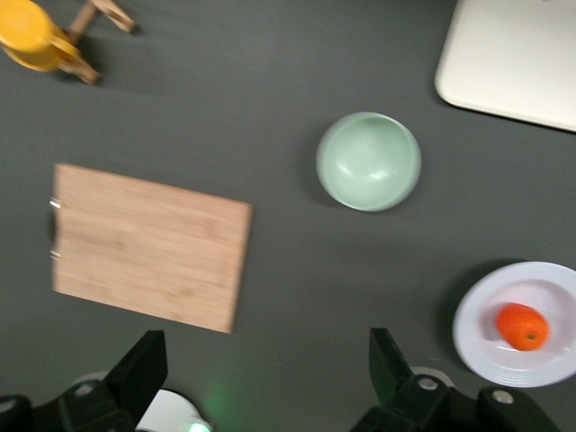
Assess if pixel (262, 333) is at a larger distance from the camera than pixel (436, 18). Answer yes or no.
Yes
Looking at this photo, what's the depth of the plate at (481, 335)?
56.7 cm
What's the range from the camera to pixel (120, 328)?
65.6 cm
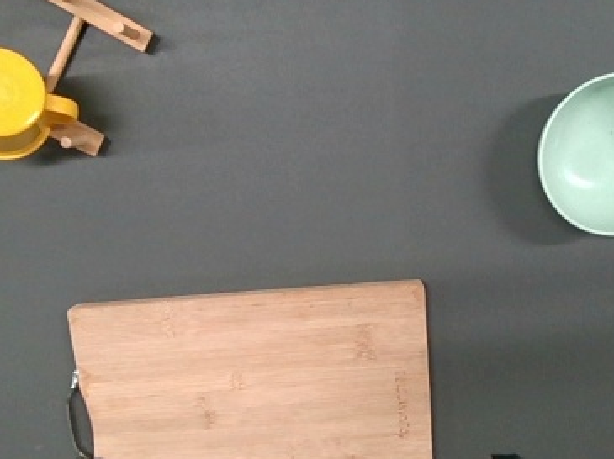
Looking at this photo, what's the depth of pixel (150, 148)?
59.5 cm
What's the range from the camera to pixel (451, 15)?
56.5 cm
